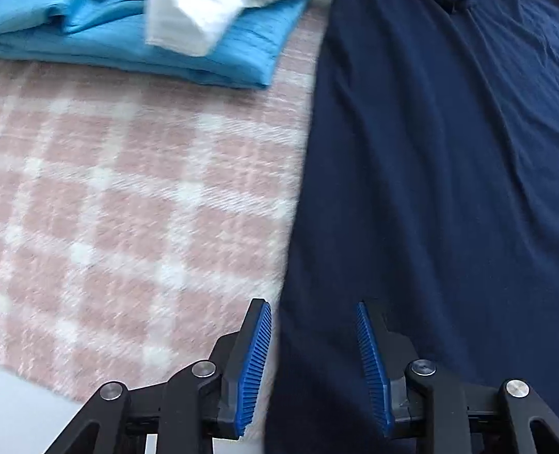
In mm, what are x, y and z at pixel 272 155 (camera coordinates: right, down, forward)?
(-4, -39, 168)

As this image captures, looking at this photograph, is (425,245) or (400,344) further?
(425,245)

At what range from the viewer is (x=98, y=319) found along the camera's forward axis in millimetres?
138

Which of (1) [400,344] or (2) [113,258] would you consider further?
(2) [113,258]

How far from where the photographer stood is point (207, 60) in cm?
15.3

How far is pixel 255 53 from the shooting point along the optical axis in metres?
0.157

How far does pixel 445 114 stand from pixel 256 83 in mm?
128

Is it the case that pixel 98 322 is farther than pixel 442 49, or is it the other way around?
pixel 442 49

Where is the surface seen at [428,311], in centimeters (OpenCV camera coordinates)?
(7.8, 4.6, 15.1)

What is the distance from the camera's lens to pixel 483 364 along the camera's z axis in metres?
0.146

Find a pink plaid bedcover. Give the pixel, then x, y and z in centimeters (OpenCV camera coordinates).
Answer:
[112,210], at (-8.8, -0.8, 15.0)

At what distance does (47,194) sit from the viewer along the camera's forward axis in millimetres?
148

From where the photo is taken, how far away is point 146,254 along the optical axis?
0.148m

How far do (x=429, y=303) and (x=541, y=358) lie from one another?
111 mm

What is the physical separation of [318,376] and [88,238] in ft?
0.444

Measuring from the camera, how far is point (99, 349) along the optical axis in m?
0.135

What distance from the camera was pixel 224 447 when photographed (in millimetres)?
129

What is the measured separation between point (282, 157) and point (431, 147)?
9.3cm
